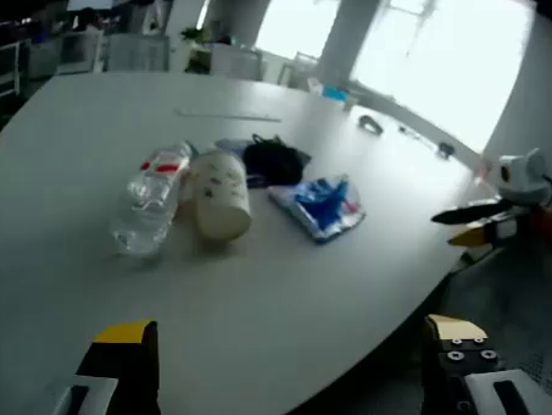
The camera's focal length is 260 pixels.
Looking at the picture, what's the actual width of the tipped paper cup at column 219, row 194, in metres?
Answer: Around 0.056 m.
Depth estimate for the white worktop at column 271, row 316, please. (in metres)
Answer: Around 0.215 m.
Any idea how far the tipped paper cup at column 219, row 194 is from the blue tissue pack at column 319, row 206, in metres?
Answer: Around 0.154 m.
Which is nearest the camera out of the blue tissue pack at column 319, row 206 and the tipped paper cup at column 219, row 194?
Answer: The tipped paper cup.
